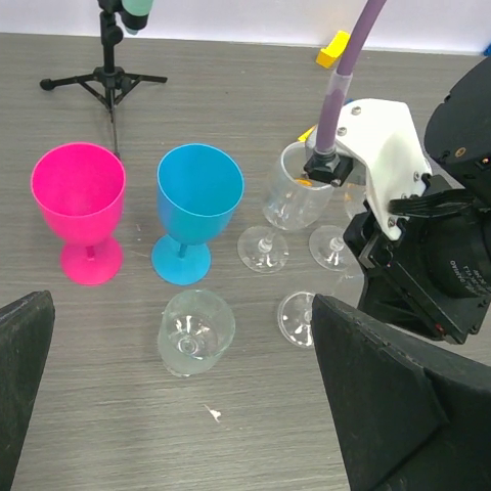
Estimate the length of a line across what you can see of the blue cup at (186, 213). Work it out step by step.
True size ~ 7.1 cm
Edges: (157, 212), (230, 217)
Size in the image = sqrt((230 - 157)**2 + (217 - 212)**2) = 73 px
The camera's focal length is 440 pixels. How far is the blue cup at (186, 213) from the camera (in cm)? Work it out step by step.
Depth = focal length * true size / size in the image = 440 * 7.1 / 73 = 42.8 cm
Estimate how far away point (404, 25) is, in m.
0.785
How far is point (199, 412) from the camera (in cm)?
47.7
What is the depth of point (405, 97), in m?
0.749
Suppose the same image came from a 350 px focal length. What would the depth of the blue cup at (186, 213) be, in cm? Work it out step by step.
Depth = focal length * true size / size in the image = 350 * 7.1 / 73 = 34.0 cm
